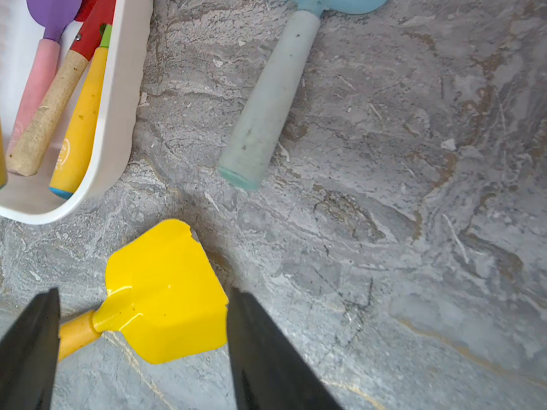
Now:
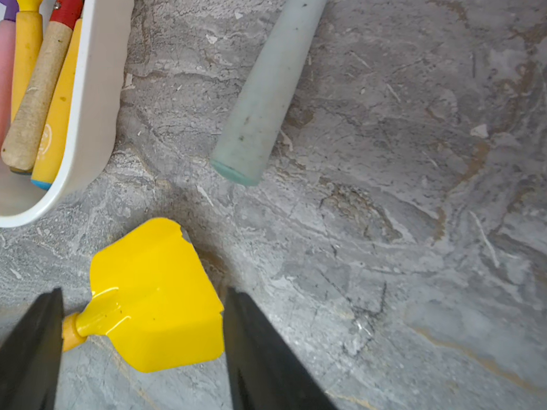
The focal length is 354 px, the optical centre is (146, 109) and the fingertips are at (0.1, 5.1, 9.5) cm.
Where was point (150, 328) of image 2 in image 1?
[161, 323]
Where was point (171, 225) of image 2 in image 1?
[182, 226]
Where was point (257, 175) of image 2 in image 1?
[258, 180]
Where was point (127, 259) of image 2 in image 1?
[140, 259]
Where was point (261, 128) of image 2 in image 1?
[262, 139]
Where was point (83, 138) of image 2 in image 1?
[107, 146]
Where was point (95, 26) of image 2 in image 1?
[120, 48]
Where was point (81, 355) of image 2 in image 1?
[95, 352]
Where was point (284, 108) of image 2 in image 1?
[281, 122]
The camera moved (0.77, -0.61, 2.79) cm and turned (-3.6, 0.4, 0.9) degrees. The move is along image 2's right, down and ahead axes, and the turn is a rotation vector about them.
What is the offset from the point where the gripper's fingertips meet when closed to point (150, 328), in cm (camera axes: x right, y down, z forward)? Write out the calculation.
Match in image 1: (161, 323)
Lens distortion: small
With the camera's turn undone = (161, 323) rotated by (3.6, -0.4, -0.9) degrees = (161, 293)
Parallax in y = 293 - 328 = -35 px
Pixels from centre = 293 - 109 = 184 px
Depth = (focal length × move down - pixels from centre × move ahead) / parallax = (354 × (-0.61) - 184 × 2.79) / (-35) = (-215.94 - 513.36) / (-35) = -729.3 / (-35) = 20.8 cm
Right of the camera ≈ 0.3 cm
Down from the camera ≈ 12.0 cm
From the fingertips = (right, down, depth) - fingertips = (0.3, 12.0, 20.8) - (0.1, 5.1, 9.5) = (0.2, 6.9, 11.3) cm
If I closed now, would that point be between the fingertips? no
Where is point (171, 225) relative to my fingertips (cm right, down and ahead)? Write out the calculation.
Match in image 1: (182, 226)
Lens distortion: small
With the camera's turn undone = (182, 226) rotated by (3.6, -0.4, -0.9) degrees = (180, 201)
Parallax in y = 201 - 225 = -24 px
Pixels from centre = 201 - 109 = 92 px
Depth = (focal length × move down - pixels from centre × move ahead) / parallax = (354 × (-0.61) - 92 × 2.79) / (-24) = (-215.94 - 256.68) / (-24) = -472.62 / (-24) = 19.7 cm
Right of the camera ≈ 1.4 cm
Down from the camera ≈ 6.0 cm
From the fingertips = (right, down, depth) - fingertips = (1.4, 6.0, 19.7) - (0.1, 5.1, 9.5) = (1.3, 0.9, 10.2) cm
If I closed now, would that point be between the fingertips? no
